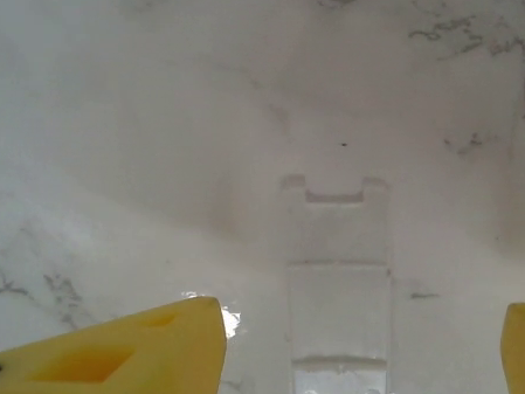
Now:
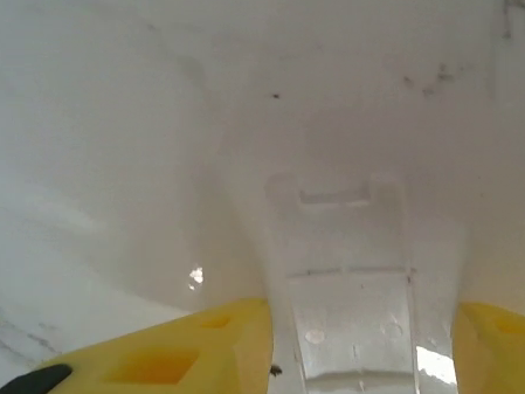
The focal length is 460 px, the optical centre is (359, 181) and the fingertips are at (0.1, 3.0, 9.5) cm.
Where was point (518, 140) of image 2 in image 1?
out of view
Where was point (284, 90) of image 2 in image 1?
[351, 140]
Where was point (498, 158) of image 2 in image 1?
[511, 209]
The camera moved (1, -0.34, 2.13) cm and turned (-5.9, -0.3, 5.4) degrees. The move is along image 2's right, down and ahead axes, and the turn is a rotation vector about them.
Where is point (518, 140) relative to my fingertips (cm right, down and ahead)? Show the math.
Same point in image 1: out of view, so can't triangulate
Depth by eye: about 7.8 cm
Right of the camera = (x - centre x) * depth / focal length = (518 - 359) * 7.8 / 460 = 2.7 cm
Down from the camera = (y - centre y) * depth / focal length = (140 - 181) * 7.8 / 460 = -0.7 cm
Offset = (right, down, depth) - fingertips = (2.7, -0.7, 7.8) - (0.1, 3.0, 9.5) = (2.6, -3.7, -1.7) cm
If I closed now, would that point be between the fingertips? no
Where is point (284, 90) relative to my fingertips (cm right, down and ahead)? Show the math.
Same point in image 1: (351, 140)
Lens distortion: small
With the camera's turn undone = (351, 140) rotated by (5.9, 0.3, -5.4) degrees = (347, 93)
Disparity in x = 347 - 284 = 63 px
Pixels from centre = 347 - 359 = -12 px
Depth = (focal length * move right - pixels from centre * move ahead) / disparity = (460 * 1 - (-12) * 2.13) / 63 = (460 - (-25.56)) / 63 = 485.56 / 63 = 7.7 cm
Right of the camera = (x - centre x) * depth / focal length = (284 - 359) * 7.7 / 460 = -1.3 cm
Down from the camera = (y - centre y) * depth / focal length = (90 - 181) * 7.7 / 460 = -1.5 cm
Offset = (right, down, depth) - fingertips = (-1.3, -1.5, 7.7) - (0.1, 3.0, 9.5) = (-1.4, -4.5, -1.8) cm
If I closed now, would that point be between the fingertips? no
